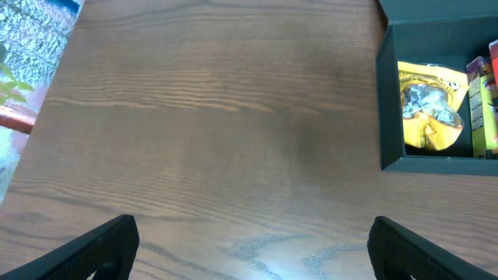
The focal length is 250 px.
- Is the yellow candy bag at (434,85) offset to the right relative to the end effector? Yes or no?
- yes
- Would the gripper's fingertips need to travel 80cm or less in a straight line to reach the box at (441,31)? Yes or no?
- yes
- in the picture, is the yellow candy bag at (434,85) down or up relative to the box at (441,31)?
- down
